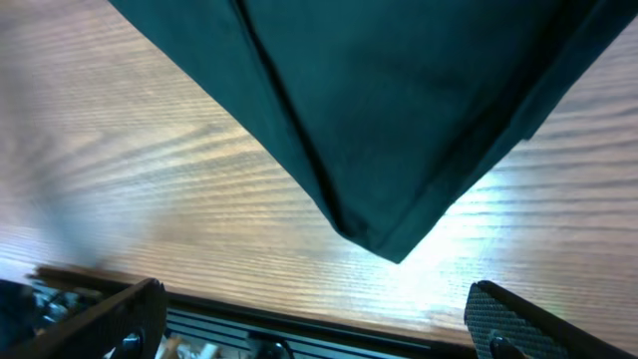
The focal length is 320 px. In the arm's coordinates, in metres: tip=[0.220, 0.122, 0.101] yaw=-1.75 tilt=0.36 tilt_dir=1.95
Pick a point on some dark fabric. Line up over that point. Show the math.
Dark fabric: at (389, 93)
Going straight down, the gripper lands at: (377, 130)
Error right in the picture: about 0.004 m
Error up in the picture: about 0.022 m
Picture right, in the arm's axes = (cos(yaw), sin(yaw)) = (cos(-1.75), sin(-1.75)) = (-0.178, -0.984)
Picture up, in the arm's axes = (-sin(yaw), cos(yaw)) = (0.984, -0.178)
Move = error right * picture right + error up * picture up = 0.004 * (-0.178, -0.984) + 0.022 * (0.984, -0.178) = (0.021, -0.008) m
Target = tip + move = (0.220, 0.122) + (0.021, -0.008) = (0.241, 0.114) m
Length of the move = sqrt(0.021^2 + (-0.008)^2) = 0.022 m
Lined up to begin with (within 0.02 m)? 0.022 >= 0.02, so no
